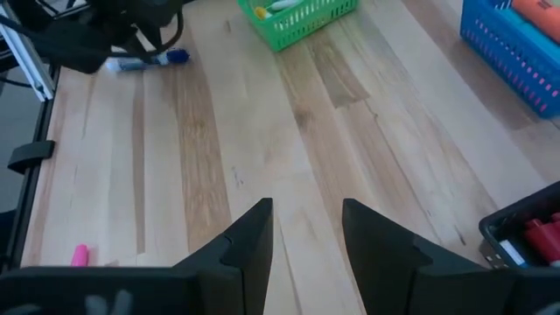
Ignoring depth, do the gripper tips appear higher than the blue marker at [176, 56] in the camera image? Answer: No.
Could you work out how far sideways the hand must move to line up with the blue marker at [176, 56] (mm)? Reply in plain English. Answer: I need to move sideways to line up with the blue marker at [176, 56], and the move is 151 mm left.
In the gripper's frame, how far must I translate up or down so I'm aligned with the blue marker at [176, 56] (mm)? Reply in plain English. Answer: In the gripper's own frame, the vertical correction needed to align with the blue marker at [176, 56] is 51 mm up.
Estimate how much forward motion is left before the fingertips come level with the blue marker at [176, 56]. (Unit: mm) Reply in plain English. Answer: Moving straight along its axis, the tool tip reaches the level of the blue marker at [176, 56] after 307 mm.
